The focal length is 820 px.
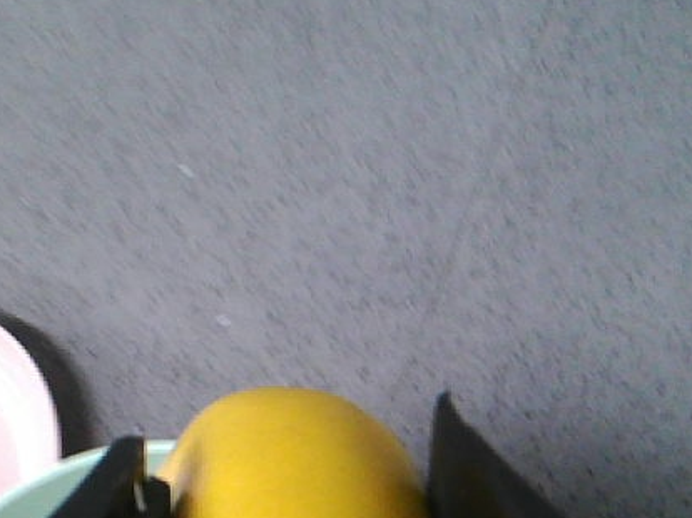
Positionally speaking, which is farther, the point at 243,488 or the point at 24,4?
the point at 24,4

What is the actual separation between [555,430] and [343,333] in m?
0.10

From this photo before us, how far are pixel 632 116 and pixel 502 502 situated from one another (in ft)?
1.26

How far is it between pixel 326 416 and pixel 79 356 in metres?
0.32

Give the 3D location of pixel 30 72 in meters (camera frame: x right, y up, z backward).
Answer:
(-0.189, 0.112, -0.485)

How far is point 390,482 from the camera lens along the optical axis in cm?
9.9

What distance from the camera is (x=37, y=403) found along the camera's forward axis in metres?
0.37

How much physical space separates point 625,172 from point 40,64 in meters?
0.34

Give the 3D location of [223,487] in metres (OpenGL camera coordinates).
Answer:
(-0.014, -0.027, -0.095)

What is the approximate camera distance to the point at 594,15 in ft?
1.53

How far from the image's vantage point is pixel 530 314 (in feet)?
1.29

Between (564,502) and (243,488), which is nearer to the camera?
(243,488)

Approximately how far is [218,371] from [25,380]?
9.0 cm

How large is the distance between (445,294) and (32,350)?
0.21m

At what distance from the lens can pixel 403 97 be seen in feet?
1.49

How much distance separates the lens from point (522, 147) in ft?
1.42

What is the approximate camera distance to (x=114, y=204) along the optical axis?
440 millimetres

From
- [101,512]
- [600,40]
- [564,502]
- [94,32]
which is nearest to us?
[101,512]

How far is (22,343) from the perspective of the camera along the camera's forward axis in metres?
0.41

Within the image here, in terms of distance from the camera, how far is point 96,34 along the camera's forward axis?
49.4 centimetres

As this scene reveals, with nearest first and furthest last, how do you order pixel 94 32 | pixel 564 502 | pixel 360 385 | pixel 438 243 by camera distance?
pixel 564 502
pixel 360 385
pixel 438 243
pixel 94 32

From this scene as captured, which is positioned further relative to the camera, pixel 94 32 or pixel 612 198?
pixel 94 32

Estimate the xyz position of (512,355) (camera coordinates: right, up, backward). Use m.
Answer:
(0.076, -0.044, -0.386)
